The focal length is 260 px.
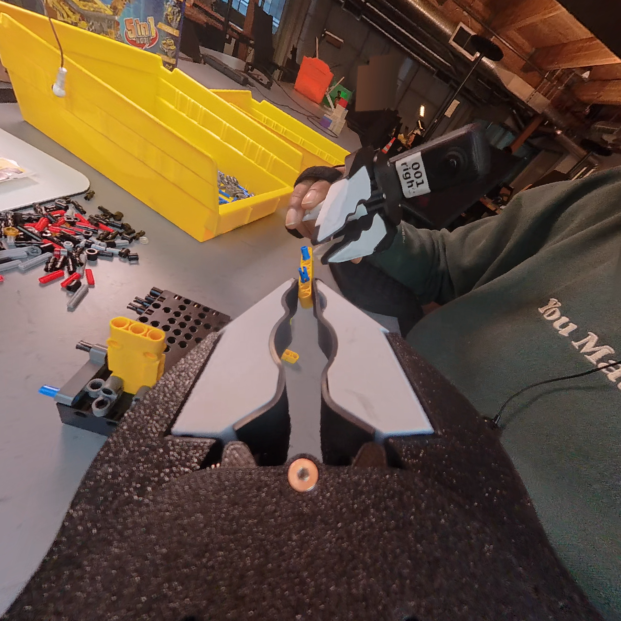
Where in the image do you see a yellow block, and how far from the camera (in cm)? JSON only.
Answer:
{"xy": [134, 353], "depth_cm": 12.6}

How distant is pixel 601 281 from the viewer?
20.9 cm

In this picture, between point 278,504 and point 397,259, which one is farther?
point 397,259

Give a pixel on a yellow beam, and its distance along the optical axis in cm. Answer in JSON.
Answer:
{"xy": [306, 295], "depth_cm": 13.8}

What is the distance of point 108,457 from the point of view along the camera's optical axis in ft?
0.193

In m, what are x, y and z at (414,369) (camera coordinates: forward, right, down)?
(0.082, 0.033, 0.019)

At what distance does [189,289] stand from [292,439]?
0.169 m

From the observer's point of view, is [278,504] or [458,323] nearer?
[278,504]

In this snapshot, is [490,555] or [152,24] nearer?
[490,555]

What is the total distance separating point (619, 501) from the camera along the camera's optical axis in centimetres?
15.0

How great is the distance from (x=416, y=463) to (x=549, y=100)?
24.285 ft

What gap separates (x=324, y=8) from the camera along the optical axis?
464.0cm

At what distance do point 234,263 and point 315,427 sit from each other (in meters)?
0.206

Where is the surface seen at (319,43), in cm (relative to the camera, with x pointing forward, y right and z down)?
(459.0, 16.2, -470.3)

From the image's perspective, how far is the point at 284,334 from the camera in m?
0.101

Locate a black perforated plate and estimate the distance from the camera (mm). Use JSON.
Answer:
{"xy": [181, 322], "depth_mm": 199}

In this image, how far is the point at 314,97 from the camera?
248.7cm

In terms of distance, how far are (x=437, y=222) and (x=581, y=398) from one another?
1014 mm

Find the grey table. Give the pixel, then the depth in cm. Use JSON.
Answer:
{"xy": [208, 268], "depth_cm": 28.7}

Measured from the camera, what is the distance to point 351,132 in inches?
56.04

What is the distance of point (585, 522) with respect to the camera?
15.5cm
